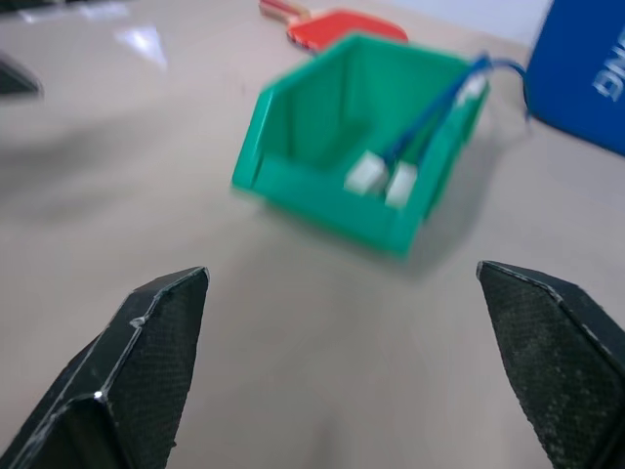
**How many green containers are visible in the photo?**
One.

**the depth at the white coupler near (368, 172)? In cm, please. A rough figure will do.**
25

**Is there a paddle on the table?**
Yes, there is.

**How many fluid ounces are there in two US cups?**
16 US fluid ounces.

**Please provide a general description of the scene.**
The photo shows a pale, slightly reflective surface with several objects resting on it, viewed between two dark gripper fingers. Near the centre is an open green container holding a blue cord with white ends. A red item with a handle lies behind it, and part of a blue object with white lettering appears at the upper right.

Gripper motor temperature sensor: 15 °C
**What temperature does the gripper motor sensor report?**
15 °C.

